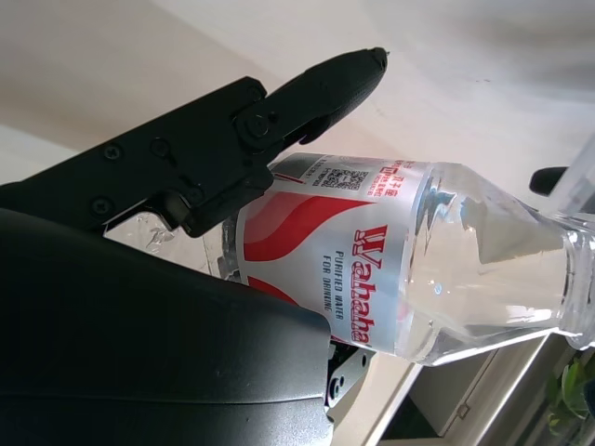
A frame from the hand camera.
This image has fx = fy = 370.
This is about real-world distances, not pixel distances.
1. distance point x=52, y=375 and point x=51, y=189
Roughly 3.4 cm.
2. Which is farther away in this picture, point x=52, y=375 or point x=188, y=137?
Farther: point x=188, y=137
3. Along the viewing direction, how far away is point x=79, y=382?
4.9 cm from the camera.
4. So how far away from us is point x=104, y=213 in this picture?
It's 6.8 cm away.
5. How far away does point x=0, y=294 sit from the point where this was shot?
4.4 cm or so.
6. Find the distance between point x=0, y=294 and point x=188, y=137.
Estimated: 4.4 cm.
